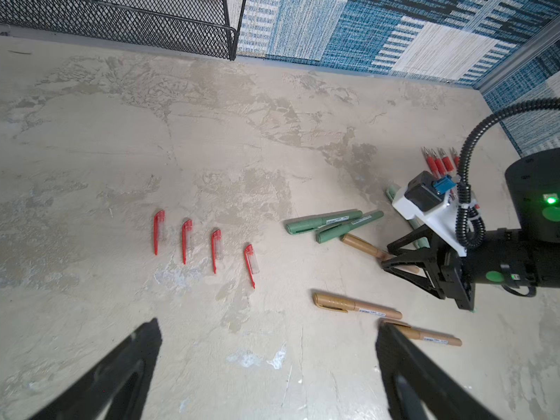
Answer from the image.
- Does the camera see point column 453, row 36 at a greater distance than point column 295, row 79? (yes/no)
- yes
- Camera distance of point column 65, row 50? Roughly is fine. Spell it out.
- thirty-three centimetres
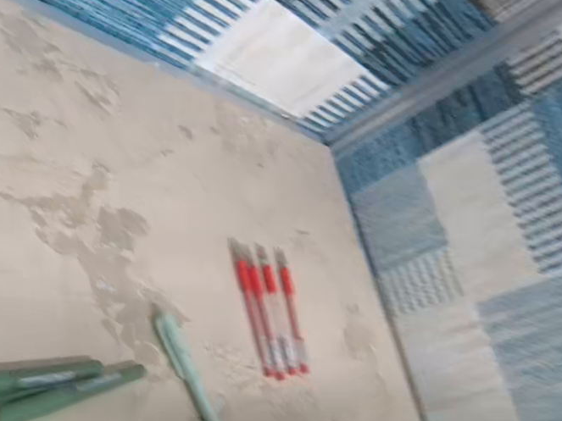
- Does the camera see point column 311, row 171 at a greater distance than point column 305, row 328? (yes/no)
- yes
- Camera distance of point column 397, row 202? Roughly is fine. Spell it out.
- ninety-six centimetres
